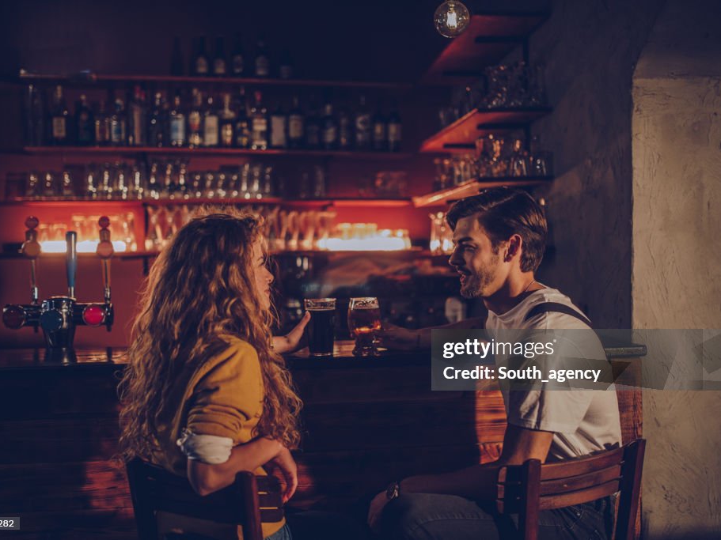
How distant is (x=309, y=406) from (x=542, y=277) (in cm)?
190

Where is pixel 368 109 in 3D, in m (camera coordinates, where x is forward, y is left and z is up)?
(4.79, -0.06, 1.14)

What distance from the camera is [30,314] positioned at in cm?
207

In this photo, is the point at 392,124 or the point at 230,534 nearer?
the point at 230,534

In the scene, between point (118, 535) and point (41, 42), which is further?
point (41, 42)

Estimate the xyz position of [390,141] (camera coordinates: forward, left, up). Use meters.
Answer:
(4.60, -0.20, 0.87)

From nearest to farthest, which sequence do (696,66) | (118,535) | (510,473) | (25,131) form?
(510,473)
(118,535)
(696,66)
(25,131)

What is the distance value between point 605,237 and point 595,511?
4.94 ft

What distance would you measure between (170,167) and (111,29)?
120cm

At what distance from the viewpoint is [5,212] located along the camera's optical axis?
14.7 feet

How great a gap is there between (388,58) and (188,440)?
13.7 ft

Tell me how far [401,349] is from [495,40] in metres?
2.19

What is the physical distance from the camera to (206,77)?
4301 mm

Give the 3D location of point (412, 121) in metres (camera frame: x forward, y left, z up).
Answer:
(4.88, -0.37, 1.07)

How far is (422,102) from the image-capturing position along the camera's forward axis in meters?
4.88

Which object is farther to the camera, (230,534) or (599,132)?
(599,132)

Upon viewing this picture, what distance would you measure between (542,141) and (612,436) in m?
2.19

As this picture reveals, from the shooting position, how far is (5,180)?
431 cm

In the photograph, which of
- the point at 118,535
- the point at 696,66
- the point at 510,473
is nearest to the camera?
the point at 510,473

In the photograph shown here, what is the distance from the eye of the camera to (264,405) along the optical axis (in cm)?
141

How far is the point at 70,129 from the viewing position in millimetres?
4298

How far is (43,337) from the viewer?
4.11 metres

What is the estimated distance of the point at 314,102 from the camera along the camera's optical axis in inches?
177
